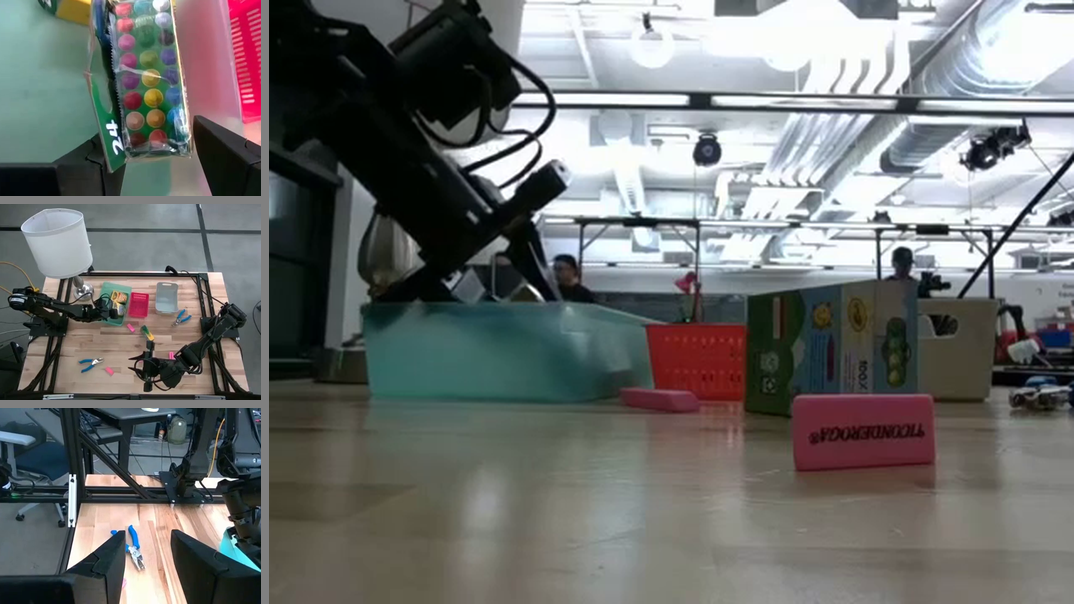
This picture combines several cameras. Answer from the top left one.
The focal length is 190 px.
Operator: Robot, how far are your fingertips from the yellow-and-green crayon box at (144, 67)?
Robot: 0.045 meters
